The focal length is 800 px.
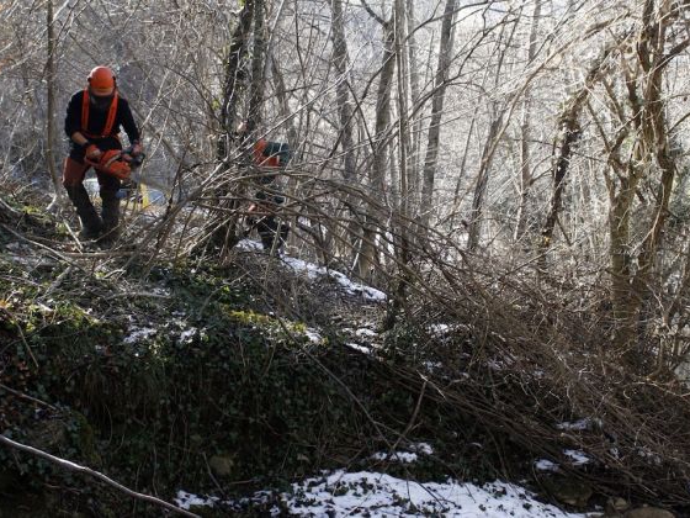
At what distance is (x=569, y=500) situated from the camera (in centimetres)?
726

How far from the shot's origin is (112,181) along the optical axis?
24.4 ft

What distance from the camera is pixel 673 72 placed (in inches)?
342

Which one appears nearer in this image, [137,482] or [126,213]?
[137,482]

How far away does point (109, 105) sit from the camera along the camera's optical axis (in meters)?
7.26

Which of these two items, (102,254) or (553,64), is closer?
(102,254)

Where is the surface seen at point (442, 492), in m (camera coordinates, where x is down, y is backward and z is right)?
(1.98, -6.80, 0.83)

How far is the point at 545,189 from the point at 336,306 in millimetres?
3672

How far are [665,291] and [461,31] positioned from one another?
11449 mm

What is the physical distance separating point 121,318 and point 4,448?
142cm

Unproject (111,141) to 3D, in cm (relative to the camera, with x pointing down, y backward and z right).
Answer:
(-110, -747, -219)

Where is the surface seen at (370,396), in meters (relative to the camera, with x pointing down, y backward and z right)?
(1.25, -7.27, 0.23)

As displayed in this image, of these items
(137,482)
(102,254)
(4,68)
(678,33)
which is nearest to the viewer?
(137,482)

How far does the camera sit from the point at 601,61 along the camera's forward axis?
877cm

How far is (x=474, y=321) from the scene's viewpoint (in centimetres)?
708

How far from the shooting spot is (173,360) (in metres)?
5.97

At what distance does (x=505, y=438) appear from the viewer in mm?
7529

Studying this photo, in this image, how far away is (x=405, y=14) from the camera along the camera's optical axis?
12660mm

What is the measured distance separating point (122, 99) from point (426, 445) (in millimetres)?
4210

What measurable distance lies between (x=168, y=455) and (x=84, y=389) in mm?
815

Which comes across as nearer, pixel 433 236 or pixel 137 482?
pixel 137 482

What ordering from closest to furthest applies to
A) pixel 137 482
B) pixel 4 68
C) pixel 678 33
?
pixel 137 482, pixel 678 33, pixel 4 68

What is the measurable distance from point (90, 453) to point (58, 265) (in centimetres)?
184
